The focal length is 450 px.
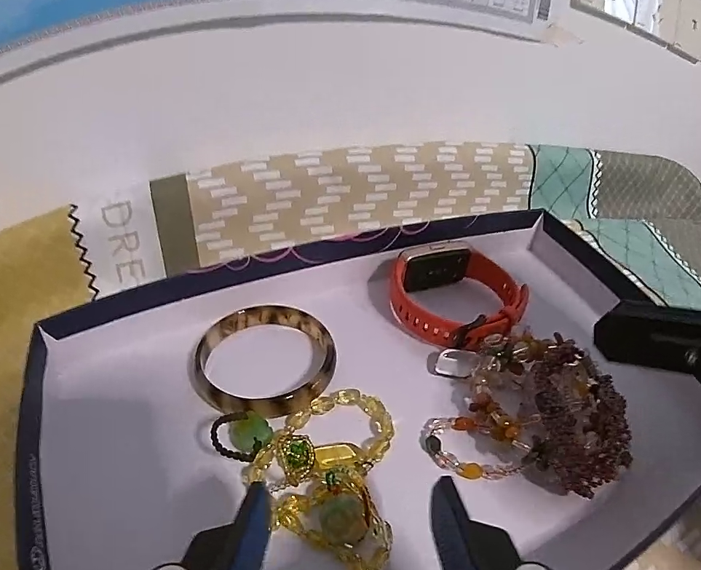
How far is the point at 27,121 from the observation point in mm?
203

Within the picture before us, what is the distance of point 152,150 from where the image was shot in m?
0.251

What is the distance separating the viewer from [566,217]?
0.389m

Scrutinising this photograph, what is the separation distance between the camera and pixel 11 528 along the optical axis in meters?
0.120

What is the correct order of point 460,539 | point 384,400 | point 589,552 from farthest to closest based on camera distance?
point 384,400 → point 589,552 → point 460,539

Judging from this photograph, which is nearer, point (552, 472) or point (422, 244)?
point (552, 472)

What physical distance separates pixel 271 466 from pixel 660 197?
20.66 inches

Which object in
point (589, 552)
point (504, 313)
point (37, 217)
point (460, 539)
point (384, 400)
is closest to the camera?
point (460, 539)

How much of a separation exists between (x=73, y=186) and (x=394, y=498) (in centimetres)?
25.4

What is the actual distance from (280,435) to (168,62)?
0.720 ft

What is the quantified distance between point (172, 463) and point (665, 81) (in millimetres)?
579

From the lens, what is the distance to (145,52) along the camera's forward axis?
0.217 m

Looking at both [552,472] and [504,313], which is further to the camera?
[504,313]

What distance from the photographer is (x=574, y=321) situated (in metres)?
0.231

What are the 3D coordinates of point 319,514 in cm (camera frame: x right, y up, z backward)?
(-1.0, -7.5, -13.3)

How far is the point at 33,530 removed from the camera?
100 millimetres

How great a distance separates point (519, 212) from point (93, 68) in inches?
10.58

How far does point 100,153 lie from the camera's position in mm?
237

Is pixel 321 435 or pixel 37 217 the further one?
pixel 37 217

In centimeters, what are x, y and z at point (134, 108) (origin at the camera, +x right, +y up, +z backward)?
(-12.6, 11.2, -23.3)

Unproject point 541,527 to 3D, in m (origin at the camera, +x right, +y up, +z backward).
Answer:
(0.072, -0.085, -0.135)

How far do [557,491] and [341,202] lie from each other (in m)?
0.221

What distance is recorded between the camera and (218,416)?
166 mm
